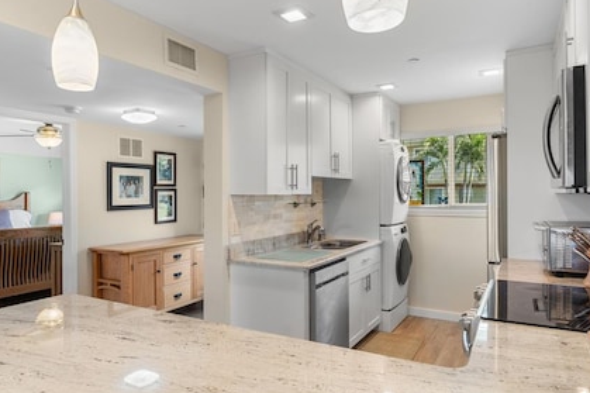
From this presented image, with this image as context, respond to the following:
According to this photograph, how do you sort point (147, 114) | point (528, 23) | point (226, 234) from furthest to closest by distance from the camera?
point (147, 114), point (226, 234), point (528, 23)

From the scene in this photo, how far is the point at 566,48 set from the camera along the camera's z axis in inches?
79.0

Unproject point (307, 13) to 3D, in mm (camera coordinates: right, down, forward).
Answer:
(68, -1053, 2480)

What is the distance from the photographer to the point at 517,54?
10.4ft

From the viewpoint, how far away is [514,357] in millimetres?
1176

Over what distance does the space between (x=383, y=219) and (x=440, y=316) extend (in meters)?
1.33

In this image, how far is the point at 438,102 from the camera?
4.92 m

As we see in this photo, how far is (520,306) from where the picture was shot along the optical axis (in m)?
1.75

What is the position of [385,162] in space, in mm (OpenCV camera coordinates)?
(903, -345, 4451)

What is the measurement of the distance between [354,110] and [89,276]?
131 inches

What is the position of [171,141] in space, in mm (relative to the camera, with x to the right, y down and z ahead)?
(-1672, -739, 5701)

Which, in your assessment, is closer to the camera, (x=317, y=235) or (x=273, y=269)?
(x=273, y=269)

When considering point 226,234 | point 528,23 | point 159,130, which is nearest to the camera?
point 528,23

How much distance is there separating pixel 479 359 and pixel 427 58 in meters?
2.71

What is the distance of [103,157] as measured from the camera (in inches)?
187

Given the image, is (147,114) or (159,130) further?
(159,130)

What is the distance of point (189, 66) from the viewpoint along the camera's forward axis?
283 cm

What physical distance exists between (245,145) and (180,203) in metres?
3.00

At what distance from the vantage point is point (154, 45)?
8.36 ft

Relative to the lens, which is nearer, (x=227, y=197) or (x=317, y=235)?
(x=227, y=197)

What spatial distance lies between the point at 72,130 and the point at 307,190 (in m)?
2.59

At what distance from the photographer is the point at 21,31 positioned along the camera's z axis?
1.85 metres

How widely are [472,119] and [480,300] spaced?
3.32 meters
